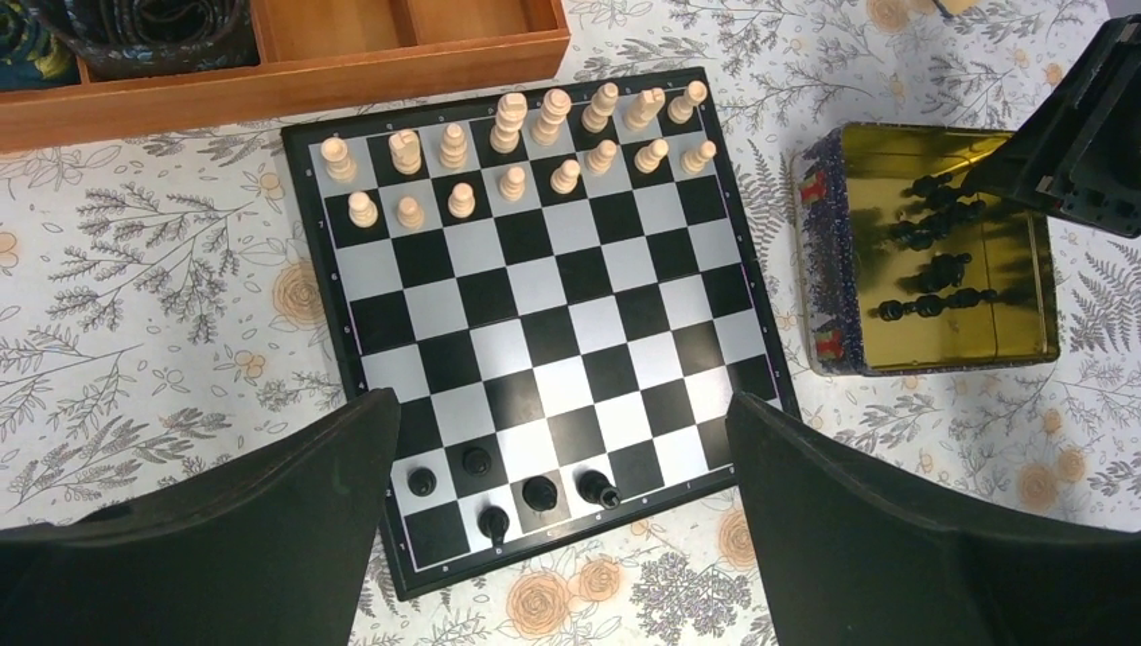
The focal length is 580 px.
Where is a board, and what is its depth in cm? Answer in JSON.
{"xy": [556, 319], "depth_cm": 36.2}
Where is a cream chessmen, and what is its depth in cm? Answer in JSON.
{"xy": [334, 148], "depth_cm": 31.3}
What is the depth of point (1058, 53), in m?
0.509
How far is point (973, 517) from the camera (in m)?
0.070
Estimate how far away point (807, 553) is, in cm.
9.9
